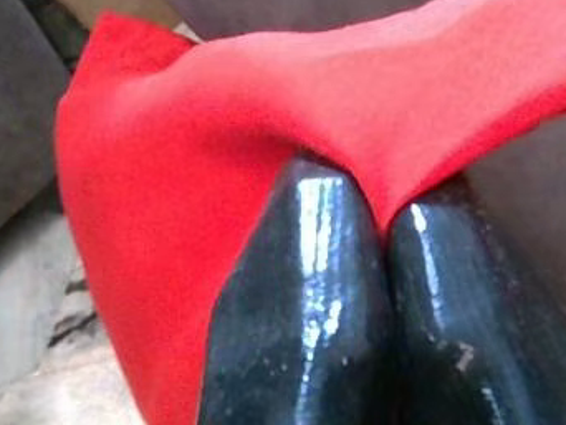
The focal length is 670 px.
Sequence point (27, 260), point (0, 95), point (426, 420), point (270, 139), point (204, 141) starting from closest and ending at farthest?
point (426, 420)
point (270, 139)
point (204, 141)
point (0, 95)
point (27, 260)

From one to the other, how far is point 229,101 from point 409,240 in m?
0.050

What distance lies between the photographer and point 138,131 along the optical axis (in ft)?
0.429

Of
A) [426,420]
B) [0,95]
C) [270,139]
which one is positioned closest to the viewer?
[426,420]

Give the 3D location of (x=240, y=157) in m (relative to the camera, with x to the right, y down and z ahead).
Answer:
(-0.007, -0.009, 0.111)

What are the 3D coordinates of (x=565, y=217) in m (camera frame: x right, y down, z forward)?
(0.114, 0.002, 0.263)

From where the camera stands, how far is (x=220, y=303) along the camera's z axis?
0.064 meters

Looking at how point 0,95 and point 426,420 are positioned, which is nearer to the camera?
point 426,420

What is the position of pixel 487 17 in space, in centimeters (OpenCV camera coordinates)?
(2.4, -2.3, 7.7)

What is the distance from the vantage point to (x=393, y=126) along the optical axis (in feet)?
0.234

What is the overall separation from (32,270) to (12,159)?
203mm

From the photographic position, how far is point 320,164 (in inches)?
2.80

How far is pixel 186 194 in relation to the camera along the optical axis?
12.7 centimetres

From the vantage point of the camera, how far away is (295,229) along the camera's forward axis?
63 millimetres

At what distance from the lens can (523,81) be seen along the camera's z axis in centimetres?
6.9

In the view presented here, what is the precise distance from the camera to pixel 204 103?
0.112m

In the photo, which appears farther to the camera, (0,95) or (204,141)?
(0,95)

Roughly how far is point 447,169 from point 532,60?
1.6 centimetres

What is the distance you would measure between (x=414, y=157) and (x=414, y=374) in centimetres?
2.2

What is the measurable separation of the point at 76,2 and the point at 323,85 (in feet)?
3.478

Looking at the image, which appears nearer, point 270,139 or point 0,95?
point 270,139

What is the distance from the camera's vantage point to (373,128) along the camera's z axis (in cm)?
7.2

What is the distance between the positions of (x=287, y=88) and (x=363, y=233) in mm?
31
